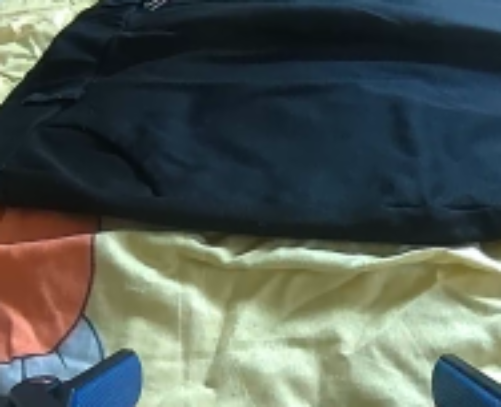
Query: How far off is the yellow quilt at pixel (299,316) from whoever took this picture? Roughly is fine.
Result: 0.17 metres
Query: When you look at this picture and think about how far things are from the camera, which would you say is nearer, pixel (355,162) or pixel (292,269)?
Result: Pixel (292,269)
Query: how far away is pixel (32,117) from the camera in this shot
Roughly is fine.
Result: 0.27 metres
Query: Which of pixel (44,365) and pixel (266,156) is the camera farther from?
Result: Pixel (266,156)
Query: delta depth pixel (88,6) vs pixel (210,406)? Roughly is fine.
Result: 0.27 metres
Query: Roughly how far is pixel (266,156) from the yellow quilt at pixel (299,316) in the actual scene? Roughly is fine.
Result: 0.09 metres
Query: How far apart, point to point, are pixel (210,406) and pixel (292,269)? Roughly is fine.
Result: 0.06 metres
